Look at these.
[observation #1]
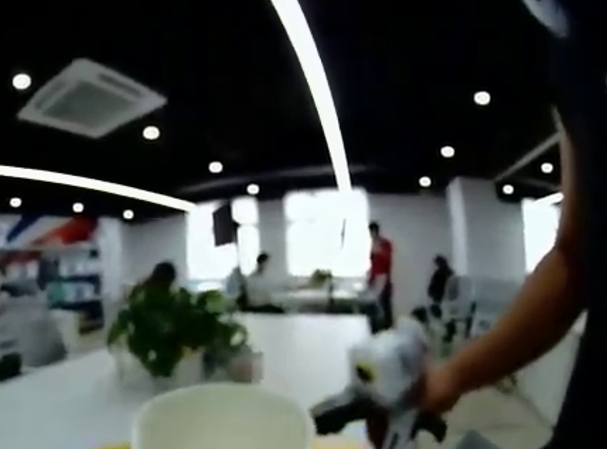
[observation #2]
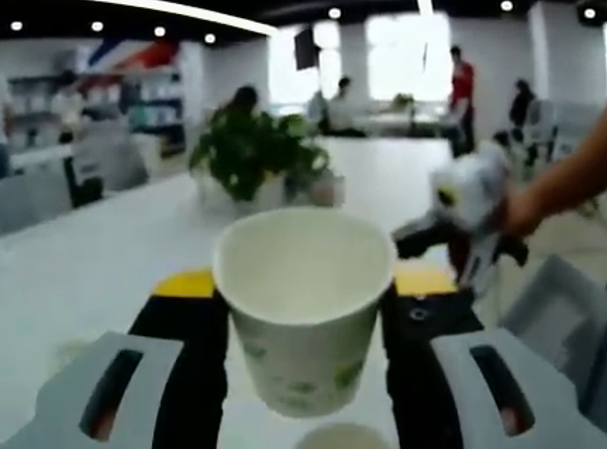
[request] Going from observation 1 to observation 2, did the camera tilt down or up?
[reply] down
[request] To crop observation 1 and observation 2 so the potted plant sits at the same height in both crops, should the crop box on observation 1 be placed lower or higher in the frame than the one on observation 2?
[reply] lower
